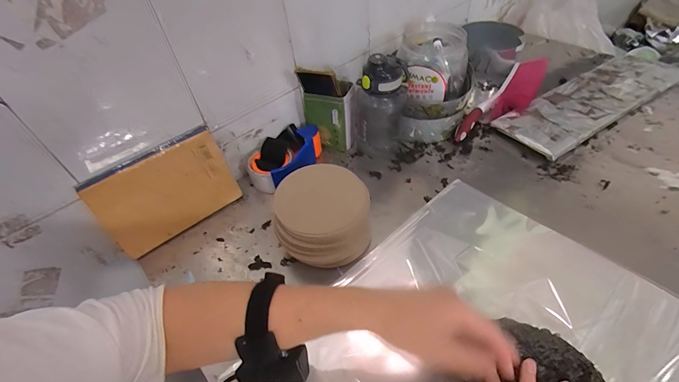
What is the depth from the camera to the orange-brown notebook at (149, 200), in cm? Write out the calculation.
Edges: (100, 224), (222, 153)
True span across the line of sight ≈ 23.4 cm
Span in pixels = √((222 - 100)² + (224 - 153)²) = 141 px
Focal length ≈ 330 px
Depth = focal length · true span / span in pixels = 330 · 23.4 / 141 = 54.8 cm
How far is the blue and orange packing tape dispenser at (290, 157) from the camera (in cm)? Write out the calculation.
Edges: (250, 179), (319, 131)
True span across the line of sight ≈ 16.4 cm
Span in pixels = √((319 - 250)² + (179 - 131)²) = 84 px
Depth = focal length · true span / span in pixels = 330 · 16.4 / 84 = 64.4 cm
